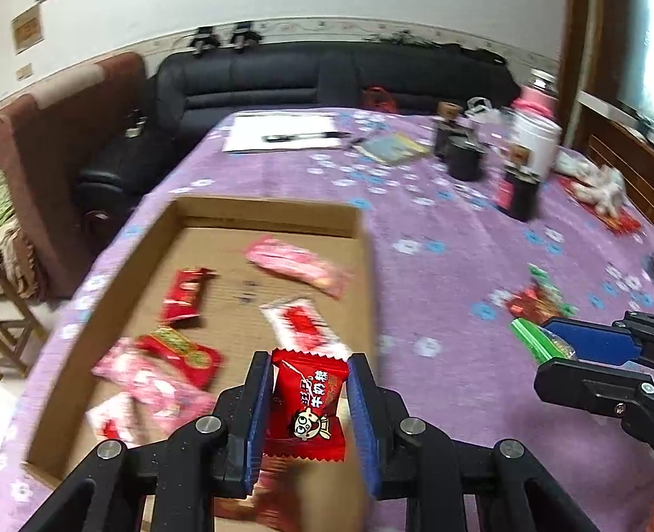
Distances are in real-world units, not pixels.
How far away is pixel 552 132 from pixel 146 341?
621 mm

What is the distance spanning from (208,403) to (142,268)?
0.508 ft

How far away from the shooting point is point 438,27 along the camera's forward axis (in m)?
1.307

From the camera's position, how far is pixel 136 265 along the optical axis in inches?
10.60

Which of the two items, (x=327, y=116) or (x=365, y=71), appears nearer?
(x=327, y=116)

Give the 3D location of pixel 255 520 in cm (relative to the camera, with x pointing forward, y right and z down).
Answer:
(14.5, -3.9, 14.5)

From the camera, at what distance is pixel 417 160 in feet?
1.655

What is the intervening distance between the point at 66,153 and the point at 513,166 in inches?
55.92

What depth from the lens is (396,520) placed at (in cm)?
15.0

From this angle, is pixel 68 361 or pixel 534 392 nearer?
pixel 68 361

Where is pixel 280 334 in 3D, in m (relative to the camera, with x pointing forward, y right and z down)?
(0.238, -0.034, 0.050)

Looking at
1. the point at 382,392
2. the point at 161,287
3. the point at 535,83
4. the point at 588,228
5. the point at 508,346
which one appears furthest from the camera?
the point at 535,83

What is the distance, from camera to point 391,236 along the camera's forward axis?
1.141ft

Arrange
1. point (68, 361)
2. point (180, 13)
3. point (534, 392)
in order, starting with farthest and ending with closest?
point (180, 13) > point (534, 392) > point (68, 361)

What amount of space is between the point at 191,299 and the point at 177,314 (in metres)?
0.017

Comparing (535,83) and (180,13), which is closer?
(535,83)

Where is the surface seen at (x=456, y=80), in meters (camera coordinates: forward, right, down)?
(1.310, 0.621, -0.874)

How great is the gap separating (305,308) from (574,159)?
0.601 meters

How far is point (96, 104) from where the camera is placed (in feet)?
3.454

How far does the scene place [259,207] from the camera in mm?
330

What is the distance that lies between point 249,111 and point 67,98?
90.9 centimetres

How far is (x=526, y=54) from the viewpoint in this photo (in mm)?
1331

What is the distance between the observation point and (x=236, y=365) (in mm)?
226
